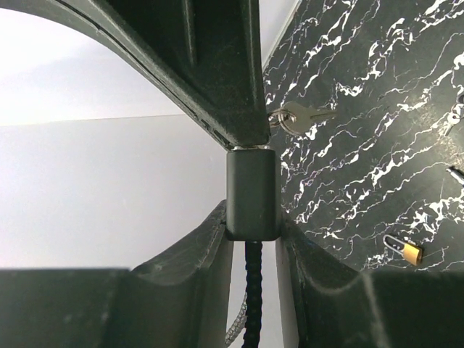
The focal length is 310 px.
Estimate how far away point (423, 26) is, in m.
0.448
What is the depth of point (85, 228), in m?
0.725
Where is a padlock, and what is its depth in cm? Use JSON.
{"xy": [408, 250], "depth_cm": 52.0}
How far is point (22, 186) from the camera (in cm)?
71.4
